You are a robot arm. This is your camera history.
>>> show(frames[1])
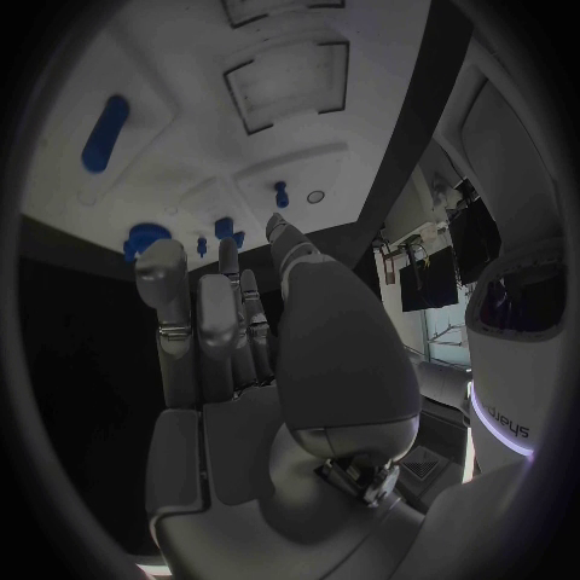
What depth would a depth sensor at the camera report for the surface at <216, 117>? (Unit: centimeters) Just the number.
8.3
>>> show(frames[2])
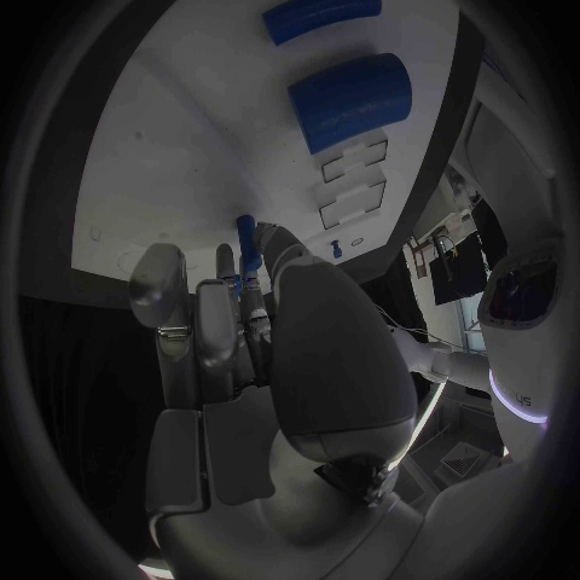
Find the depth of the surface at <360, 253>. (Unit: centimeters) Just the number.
32.3
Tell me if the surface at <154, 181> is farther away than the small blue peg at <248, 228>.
no
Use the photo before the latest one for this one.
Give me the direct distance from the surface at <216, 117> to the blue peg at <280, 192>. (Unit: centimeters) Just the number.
8.2
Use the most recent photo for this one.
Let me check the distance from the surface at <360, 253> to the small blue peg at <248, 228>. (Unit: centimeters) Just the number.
27.2
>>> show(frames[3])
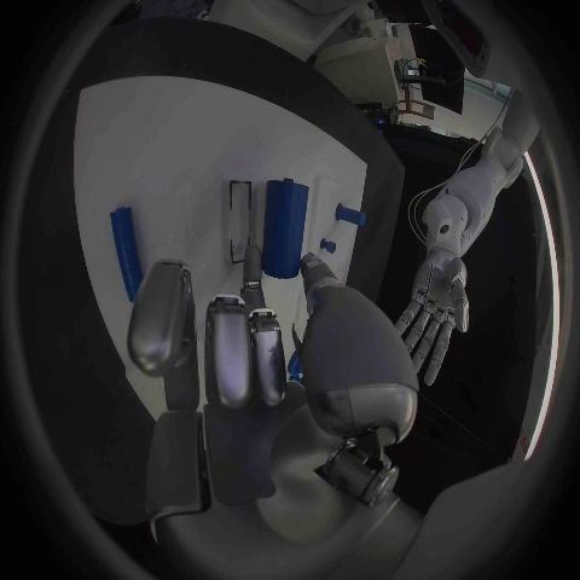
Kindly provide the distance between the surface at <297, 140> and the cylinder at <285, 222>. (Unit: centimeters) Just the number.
9.3
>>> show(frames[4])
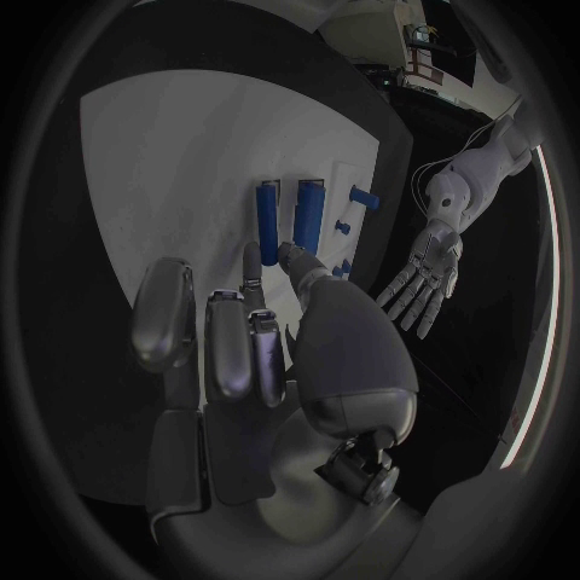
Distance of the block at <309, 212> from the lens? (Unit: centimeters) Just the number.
15.0
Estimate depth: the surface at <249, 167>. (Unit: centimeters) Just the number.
12.2
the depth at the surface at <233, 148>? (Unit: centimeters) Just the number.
10.6
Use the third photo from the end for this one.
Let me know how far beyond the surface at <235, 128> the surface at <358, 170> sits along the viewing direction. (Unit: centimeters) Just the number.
4.1
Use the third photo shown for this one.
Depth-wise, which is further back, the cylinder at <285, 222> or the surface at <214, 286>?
surface at <214, 286>
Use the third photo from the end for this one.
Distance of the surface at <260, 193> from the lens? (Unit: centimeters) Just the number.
12.1
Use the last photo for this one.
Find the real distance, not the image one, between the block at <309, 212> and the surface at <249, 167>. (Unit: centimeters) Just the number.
6.6
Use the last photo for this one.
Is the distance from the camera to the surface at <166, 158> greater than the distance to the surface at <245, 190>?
no
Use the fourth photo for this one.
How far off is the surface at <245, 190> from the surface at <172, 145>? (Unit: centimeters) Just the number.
6.7
